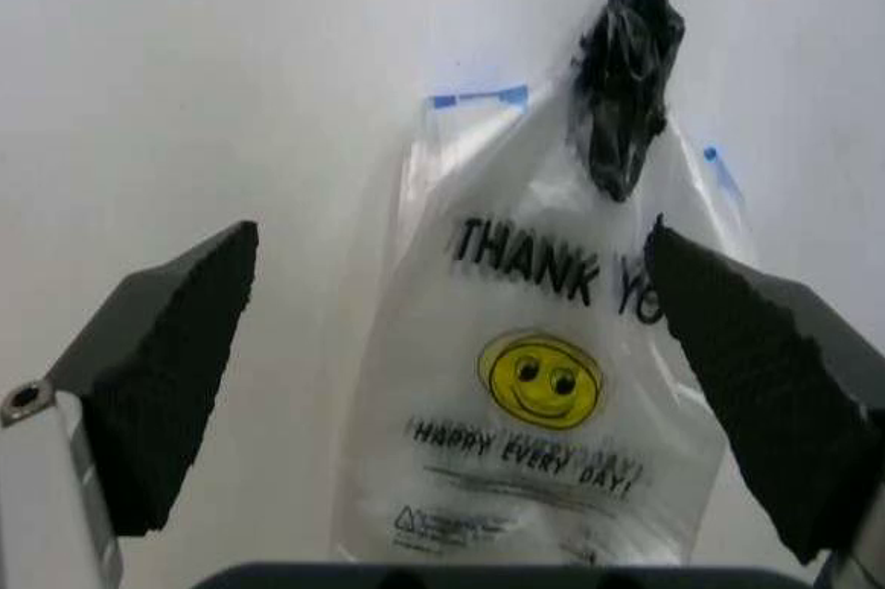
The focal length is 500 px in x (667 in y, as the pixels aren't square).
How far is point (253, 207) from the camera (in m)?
0.402
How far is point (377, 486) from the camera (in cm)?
43.5
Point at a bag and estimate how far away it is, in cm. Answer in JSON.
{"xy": [535, 425], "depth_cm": 45.8}
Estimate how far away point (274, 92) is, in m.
0.380
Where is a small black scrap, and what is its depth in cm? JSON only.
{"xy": [629, 49], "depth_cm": 37.4}
